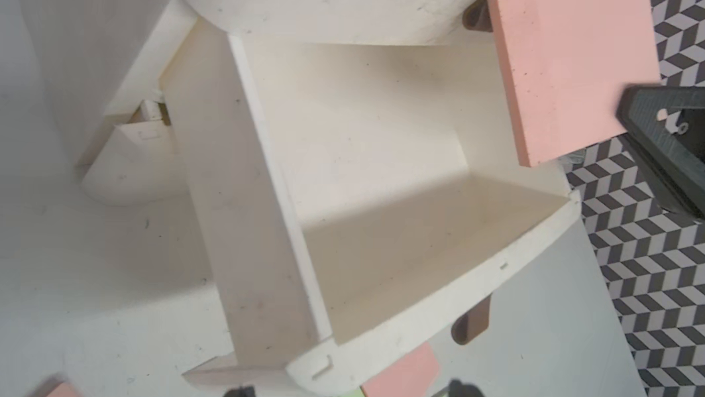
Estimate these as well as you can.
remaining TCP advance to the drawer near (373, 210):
0.173 meters
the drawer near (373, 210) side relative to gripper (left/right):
right
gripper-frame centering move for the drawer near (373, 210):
right by 0.025 meters; down by 0.075 meters
